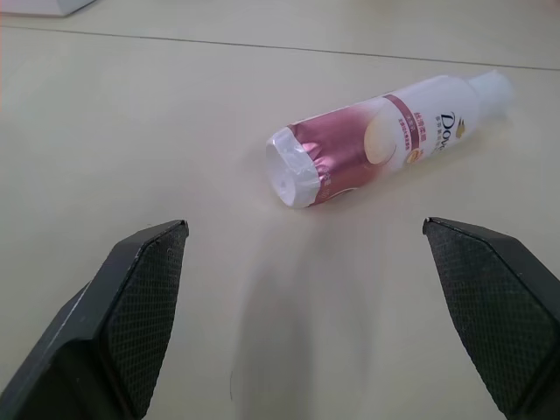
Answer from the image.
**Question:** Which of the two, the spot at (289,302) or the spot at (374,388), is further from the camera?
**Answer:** spot at (289,302)

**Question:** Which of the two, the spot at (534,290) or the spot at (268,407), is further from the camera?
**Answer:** spot at (268,407)

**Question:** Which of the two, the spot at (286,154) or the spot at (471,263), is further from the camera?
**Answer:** spot at (286,154)

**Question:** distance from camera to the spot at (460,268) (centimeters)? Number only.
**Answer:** 8.3

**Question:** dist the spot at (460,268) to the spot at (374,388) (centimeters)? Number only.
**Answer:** 5.9

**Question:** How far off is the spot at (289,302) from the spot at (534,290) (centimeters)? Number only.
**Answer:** 9.2

